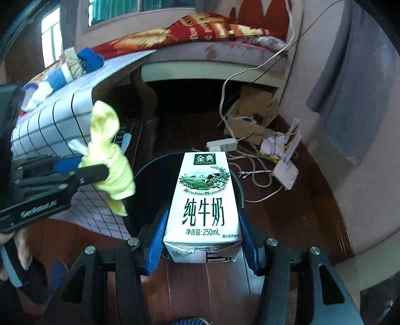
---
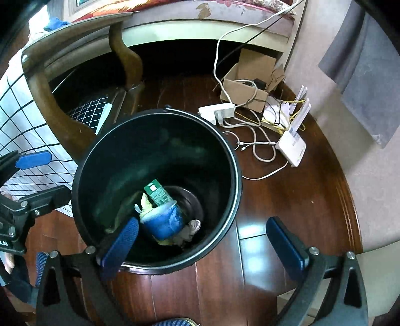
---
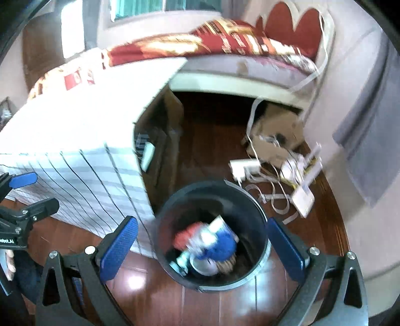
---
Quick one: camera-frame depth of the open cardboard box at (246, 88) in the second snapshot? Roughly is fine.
538 mm
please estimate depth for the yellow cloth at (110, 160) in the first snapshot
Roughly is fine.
149 mm
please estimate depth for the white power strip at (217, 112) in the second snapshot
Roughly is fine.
522 mm
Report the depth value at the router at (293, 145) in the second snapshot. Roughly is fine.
483 mm
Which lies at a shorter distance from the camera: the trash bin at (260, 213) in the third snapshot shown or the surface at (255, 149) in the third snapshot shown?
the trash bin at (260, 213) in the third snapshot shown
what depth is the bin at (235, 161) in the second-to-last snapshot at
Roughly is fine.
193 mm
